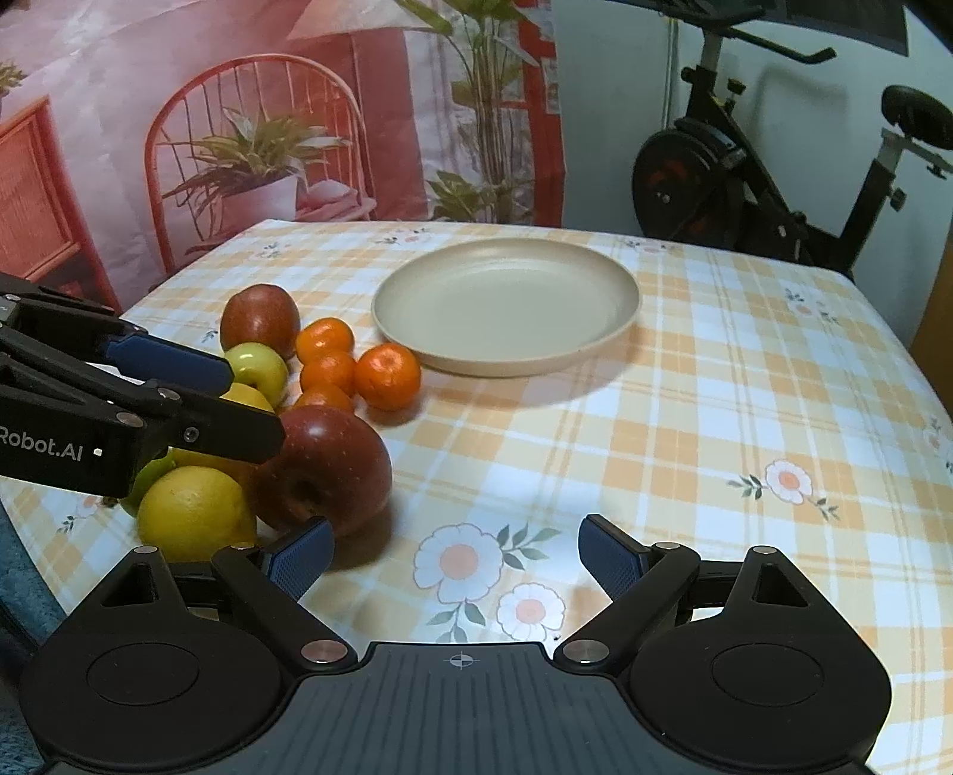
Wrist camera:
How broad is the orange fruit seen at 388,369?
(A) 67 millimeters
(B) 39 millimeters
(B)

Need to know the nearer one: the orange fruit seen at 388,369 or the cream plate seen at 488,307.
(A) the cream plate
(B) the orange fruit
(B)

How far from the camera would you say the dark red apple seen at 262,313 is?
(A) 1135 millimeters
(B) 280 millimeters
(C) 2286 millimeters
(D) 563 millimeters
(B)

